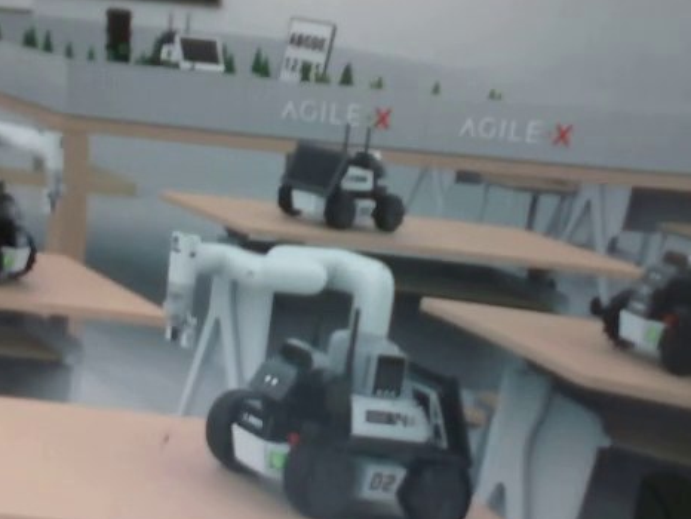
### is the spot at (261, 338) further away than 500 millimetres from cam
No

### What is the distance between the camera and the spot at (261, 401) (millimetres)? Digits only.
204

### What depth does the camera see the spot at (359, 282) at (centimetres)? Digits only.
19.4

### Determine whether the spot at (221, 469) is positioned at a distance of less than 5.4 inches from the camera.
No

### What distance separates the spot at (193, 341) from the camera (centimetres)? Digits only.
20.7

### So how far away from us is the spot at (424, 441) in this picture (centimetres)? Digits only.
19.3

